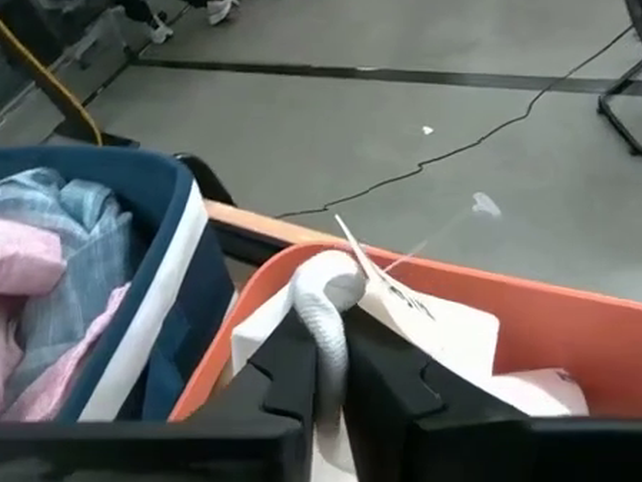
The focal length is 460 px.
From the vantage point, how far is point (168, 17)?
2921 mm

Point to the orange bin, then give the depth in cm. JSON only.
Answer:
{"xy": [506, 303], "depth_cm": 20.5}

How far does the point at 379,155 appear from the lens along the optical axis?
1.623 metres

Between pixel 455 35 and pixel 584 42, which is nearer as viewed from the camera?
pixel 584 42

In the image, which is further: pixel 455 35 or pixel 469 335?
pixel 455 35

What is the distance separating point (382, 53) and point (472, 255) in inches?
44.29

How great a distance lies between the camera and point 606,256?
3.820ft

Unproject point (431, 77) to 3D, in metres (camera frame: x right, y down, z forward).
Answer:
(0.417, -0.623, 1.800)

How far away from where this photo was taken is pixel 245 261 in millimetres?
348

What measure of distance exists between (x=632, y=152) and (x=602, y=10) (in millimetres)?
730

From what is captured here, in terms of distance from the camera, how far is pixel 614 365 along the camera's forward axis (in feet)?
0.645

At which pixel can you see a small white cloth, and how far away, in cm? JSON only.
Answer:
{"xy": [329, 303], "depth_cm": 9.4}

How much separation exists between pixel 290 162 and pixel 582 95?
977mm

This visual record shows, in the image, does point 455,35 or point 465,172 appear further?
point 455,35

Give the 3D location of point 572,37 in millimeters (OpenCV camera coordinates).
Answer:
(885, -718, 1693)

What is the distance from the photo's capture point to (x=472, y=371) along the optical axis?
0.424 feet

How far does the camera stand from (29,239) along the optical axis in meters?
0.233

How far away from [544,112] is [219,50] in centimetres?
172.3

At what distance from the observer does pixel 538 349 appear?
0.216 meters
